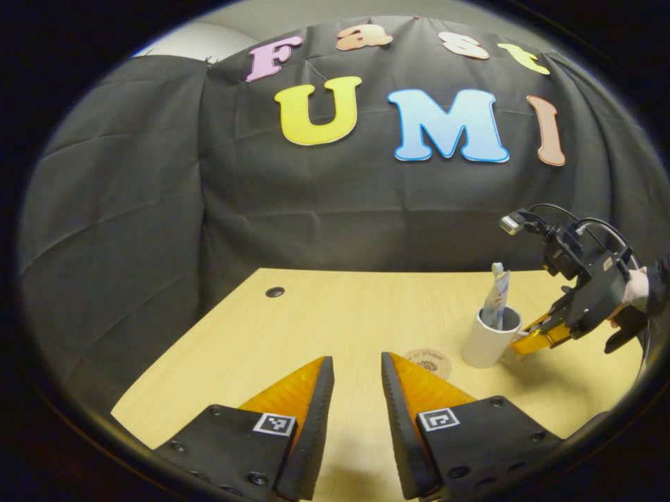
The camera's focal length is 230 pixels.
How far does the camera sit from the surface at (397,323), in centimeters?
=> Approx. 45.4cm.
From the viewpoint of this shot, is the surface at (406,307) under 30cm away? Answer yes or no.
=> No.
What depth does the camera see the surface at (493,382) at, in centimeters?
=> Approx. 24.3cm.
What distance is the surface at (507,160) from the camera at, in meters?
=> Approx. 0.526m.
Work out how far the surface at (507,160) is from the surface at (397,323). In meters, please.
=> Approx. 0.701m.
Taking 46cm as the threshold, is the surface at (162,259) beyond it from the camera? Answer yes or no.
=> Yes.
